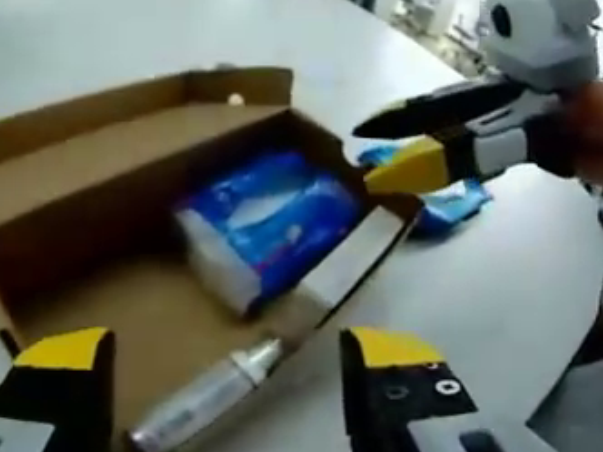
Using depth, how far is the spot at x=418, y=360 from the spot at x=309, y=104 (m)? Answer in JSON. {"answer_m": 0.498}
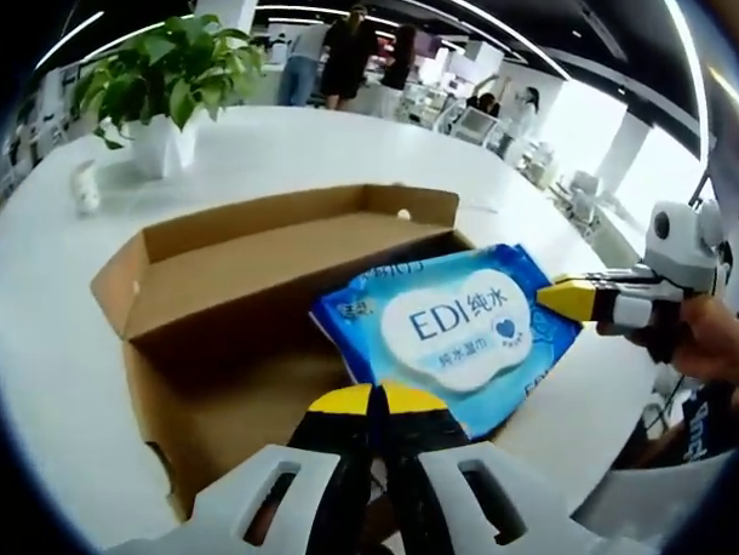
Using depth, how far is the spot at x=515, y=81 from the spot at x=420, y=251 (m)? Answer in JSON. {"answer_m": 6.357}
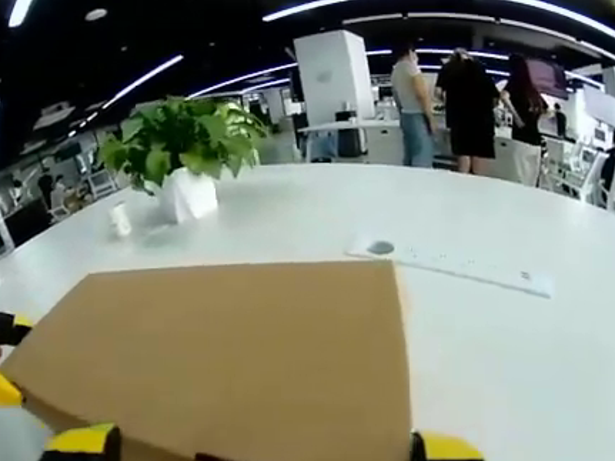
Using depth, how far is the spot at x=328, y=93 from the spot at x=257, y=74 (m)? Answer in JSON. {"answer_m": 1.702}
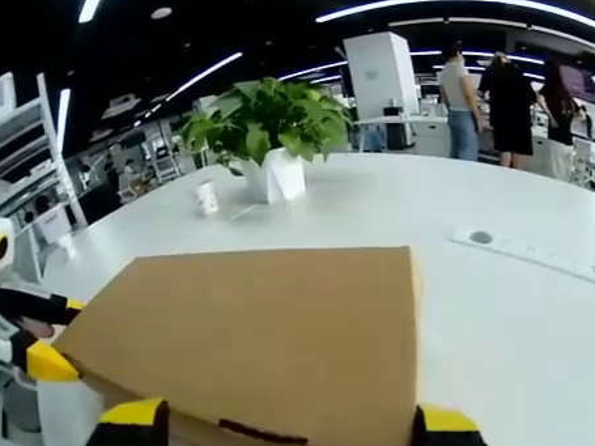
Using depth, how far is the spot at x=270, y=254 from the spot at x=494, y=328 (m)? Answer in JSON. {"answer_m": 0.225}
